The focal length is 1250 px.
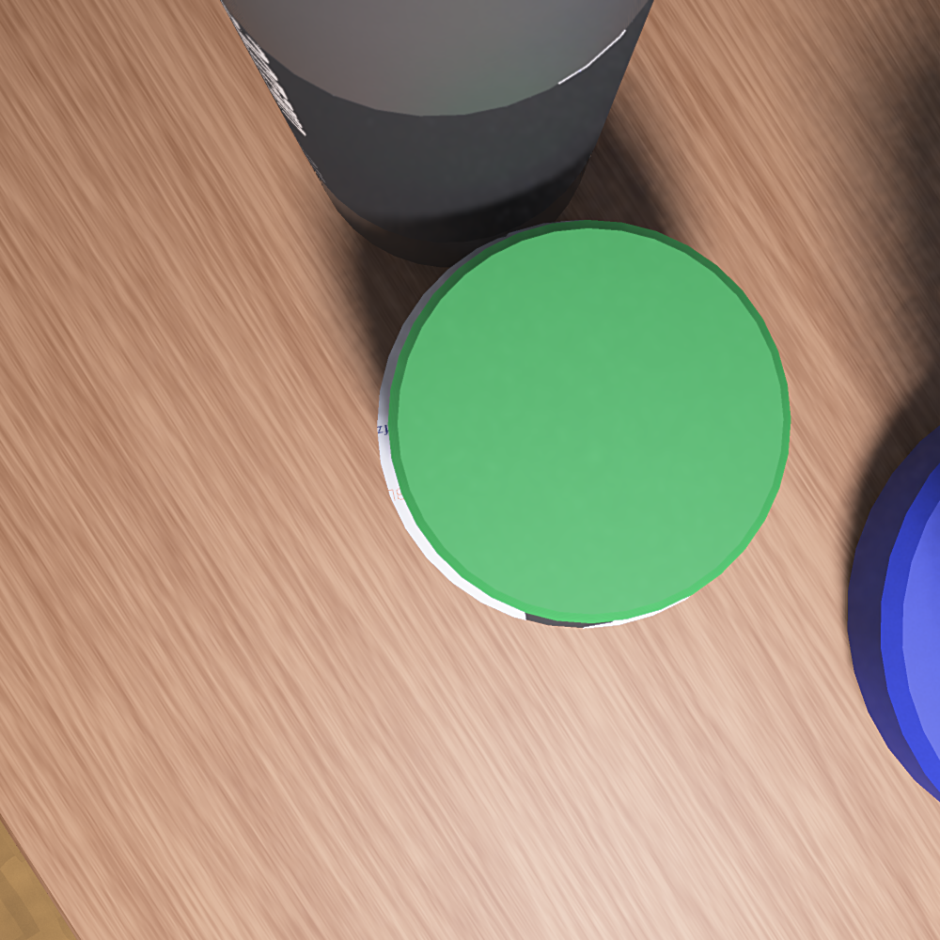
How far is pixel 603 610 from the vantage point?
242 mm

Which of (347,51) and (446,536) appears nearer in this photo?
(347,51)

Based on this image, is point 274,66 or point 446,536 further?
point 446,536

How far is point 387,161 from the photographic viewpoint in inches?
8.66

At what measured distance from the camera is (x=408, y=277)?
0.337m

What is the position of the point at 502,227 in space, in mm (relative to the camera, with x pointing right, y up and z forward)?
(7, 56, 289)

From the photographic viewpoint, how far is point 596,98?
8.56 inches

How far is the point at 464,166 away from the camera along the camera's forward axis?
0.220 meters

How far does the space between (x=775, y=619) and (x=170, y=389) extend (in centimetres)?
17.4

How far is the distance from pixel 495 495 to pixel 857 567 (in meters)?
0.132

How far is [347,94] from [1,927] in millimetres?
989

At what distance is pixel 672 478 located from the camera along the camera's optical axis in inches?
9.53

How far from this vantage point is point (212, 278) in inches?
13.27

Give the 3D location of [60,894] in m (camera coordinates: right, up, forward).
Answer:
(-0.111, -0.115, 0.339)

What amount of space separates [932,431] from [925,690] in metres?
0.071

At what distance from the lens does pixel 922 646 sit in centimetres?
30.3
